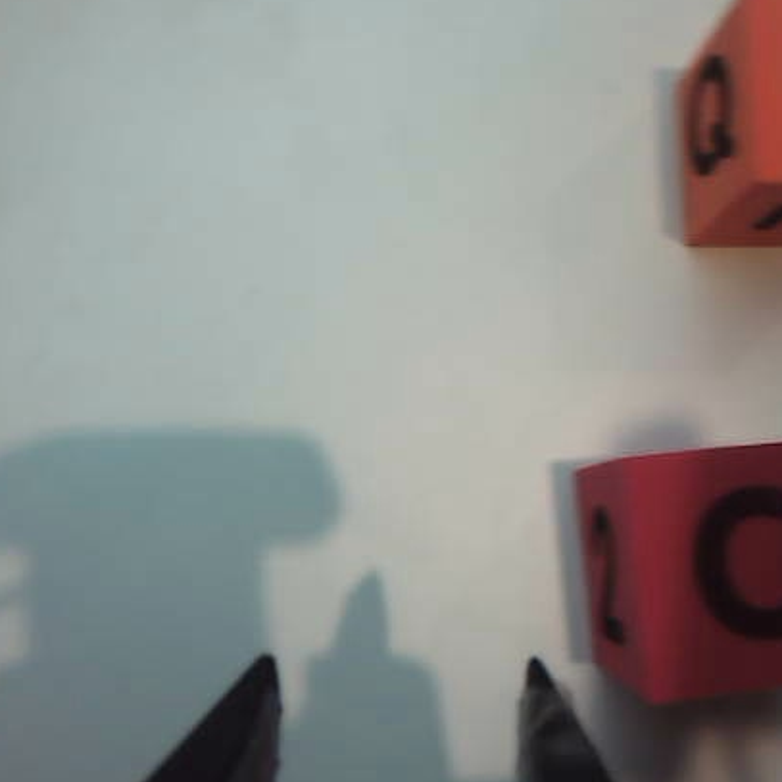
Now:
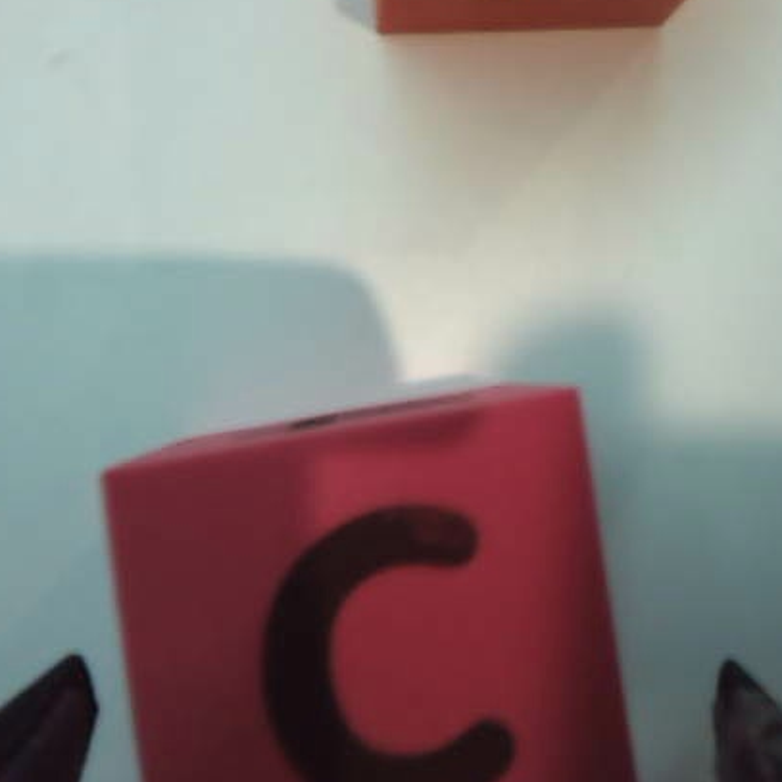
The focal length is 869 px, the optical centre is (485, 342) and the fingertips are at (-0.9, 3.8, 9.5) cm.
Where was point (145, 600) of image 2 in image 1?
[633, 519]
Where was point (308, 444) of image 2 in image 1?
[708, 453]
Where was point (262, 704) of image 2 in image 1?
[693, 575]
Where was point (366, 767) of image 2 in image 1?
[743, 612]
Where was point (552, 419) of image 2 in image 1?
out of view
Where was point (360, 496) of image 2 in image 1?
[737, 480]
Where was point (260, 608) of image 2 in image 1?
[690, 529]
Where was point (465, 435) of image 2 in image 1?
out of view
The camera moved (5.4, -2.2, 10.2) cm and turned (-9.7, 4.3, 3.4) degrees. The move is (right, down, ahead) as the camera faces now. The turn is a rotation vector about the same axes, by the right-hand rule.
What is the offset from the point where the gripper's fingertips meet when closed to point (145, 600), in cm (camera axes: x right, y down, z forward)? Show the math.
In image 1: (633, 519)
Lens distortion: small
Corrected for the turn = (633, 519) rotated by (9.7, -4.3, -3.4) degrees = (570, 362)
Disparity in x = 570 - 145 = 425 px
Pixels from centre = 570 - 485 = 85 px
Depth = (focal length * move right - pixels from centre * move ahead) / disparity = (869 * 5.4 - 85 * 10.2) / 425 = (4692.6 - 867) / 425 = 3825.6 / 425 = 9.0 cm
Right of the camera = (x - centre x) * depth / focal length = (145 - 485) * 9.0 / 869 = -3.5 cm
Down from the camera = (y - centre y) * depth / focal length = (600 - 342) * 9.0 / 869 = 2.7 cm
Offset = (right, down, depth) - fingertips = (-3.5, 2.7, 9.0) - (-0.9, 3.8, 9.5) = (-2.6, -1.1, -0.5) cm
Between the fingers? maybe
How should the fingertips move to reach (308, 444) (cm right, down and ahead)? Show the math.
In image 1: (708, 453)
Lens distortion: small
Corrected for the turn = (708, 453) rotated by (9.7, -4.3, -3.4) degrees = (640, 293)
Disparity in x = 640 - 308 = 332 px
Pixels from centre = 640 - 485 = 155 px
Depth = (focal length * move right - pixels from centre * move ahead) / disparity = (869 * 5.4 - 155 * 10.2) / 332 = (4692.6 - 1581) / 332 = 3111.6 / 332 = 9.4 cm
Right of the camera = (x - centre x) * depth / focal length = (308 - 485) * 9.4 / 869 = -1.9 cm
Down from the camera = (y - centre y) * depth / focal length = (444 - 342) * 9.4 / 869 = 1.1 cm
Offset = (right, down, depth) - fingertips = (-1.9, 1.1, 9.4) - (-0.9, 3.8, 9.5) = (-1.0, -2.7, -0.1) cm
Between the fingers? no
